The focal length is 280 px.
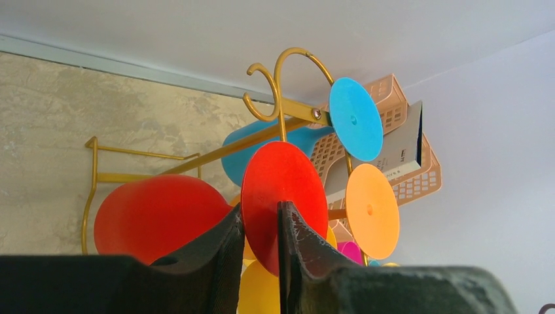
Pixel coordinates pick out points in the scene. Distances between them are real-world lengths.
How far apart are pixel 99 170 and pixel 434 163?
0.781m

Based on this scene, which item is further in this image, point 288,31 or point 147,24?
point 288,31

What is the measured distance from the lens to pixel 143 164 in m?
0.438

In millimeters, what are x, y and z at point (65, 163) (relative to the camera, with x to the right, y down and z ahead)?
(-281, 5, 363)

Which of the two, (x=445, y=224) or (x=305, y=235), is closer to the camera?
(x=305, y=235)

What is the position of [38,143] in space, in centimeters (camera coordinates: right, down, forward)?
(-30.3, -2.0, 34.7)

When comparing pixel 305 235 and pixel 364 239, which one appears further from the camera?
pixel 364 239

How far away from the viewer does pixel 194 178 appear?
23.4cm

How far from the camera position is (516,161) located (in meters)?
0.737

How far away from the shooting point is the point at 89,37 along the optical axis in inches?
15.42

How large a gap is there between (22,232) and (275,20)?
427mm

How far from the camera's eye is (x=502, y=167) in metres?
0.757

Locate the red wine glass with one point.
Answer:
[285,176]

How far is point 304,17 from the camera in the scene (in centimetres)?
43.5

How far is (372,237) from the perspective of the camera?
214 millimetres

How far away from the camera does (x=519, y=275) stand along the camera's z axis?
0.740m

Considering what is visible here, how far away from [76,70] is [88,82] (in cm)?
2.0

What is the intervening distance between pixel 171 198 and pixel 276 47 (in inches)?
15.25

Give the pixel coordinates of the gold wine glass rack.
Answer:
[299, 110]
